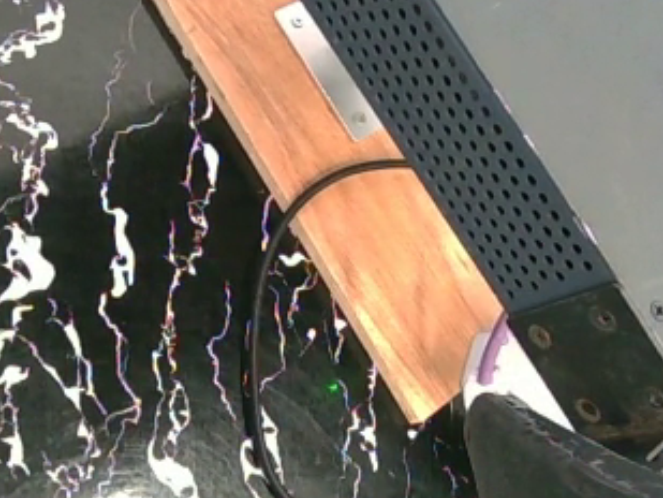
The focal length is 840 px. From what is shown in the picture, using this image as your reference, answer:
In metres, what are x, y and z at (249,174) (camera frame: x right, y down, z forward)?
(-0.052, -0.046, 0.525)

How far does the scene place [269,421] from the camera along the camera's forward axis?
48.6 centimetres

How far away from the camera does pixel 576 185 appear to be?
207 millimetres

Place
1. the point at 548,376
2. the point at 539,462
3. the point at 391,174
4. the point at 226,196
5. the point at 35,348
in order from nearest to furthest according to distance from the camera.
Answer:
the point at 539,462 → the point at 548,376 → the point at 35,348 → the point at 226,196 → the point at 391,174

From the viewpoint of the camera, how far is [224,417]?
0.474 meters

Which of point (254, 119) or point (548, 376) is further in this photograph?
point (254, 119)

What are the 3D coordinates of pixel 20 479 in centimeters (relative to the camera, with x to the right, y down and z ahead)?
(-16.1, 11.9, 41.2)

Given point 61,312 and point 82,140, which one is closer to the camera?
point 61,312

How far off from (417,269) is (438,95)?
0.336 metres

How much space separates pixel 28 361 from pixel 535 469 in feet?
1.198

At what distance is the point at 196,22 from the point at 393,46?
0.330 meters

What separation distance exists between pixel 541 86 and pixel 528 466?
4.48 inches

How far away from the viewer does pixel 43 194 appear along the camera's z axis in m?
0.461

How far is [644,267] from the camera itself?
20.9 centimetres

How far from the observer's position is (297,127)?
535mm

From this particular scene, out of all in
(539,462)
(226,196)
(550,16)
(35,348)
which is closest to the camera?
(539,462)

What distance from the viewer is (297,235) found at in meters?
0.526

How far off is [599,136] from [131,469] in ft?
1.053

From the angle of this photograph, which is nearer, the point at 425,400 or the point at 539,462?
the point at 539,462

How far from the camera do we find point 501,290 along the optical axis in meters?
0.237

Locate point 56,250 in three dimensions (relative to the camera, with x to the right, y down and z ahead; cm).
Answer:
(-15.3, 0.0, 45.5)

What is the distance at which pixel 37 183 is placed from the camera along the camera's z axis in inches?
18.12

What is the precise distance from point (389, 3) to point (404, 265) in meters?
0.341
